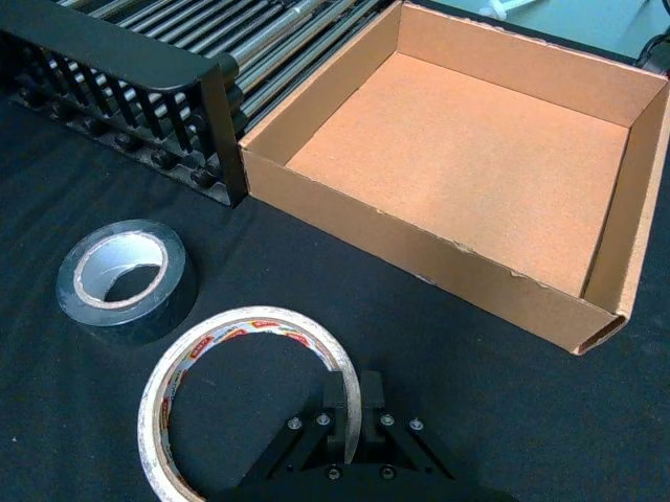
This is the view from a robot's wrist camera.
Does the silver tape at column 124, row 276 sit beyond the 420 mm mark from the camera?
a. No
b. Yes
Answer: a
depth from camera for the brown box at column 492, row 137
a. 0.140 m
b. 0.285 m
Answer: b
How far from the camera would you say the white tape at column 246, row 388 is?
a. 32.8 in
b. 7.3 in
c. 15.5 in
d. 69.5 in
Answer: b
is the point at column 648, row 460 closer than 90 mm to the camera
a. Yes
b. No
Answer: b
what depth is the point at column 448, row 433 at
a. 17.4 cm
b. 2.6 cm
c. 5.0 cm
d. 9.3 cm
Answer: a
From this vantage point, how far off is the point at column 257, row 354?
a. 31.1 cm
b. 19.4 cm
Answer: b
